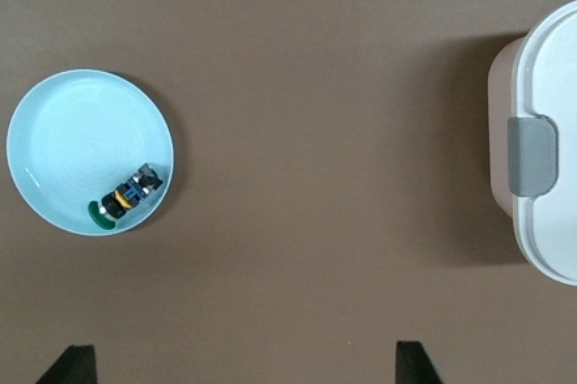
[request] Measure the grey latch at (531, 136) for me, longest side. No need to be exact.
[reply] 6 cm
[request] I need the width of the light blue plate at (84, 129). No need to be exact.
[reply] 18 cm
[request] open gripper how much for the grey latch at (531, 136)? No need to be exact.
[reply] 4 cm
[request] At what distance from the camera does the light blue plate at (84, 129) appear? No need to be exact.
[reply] 56 cm
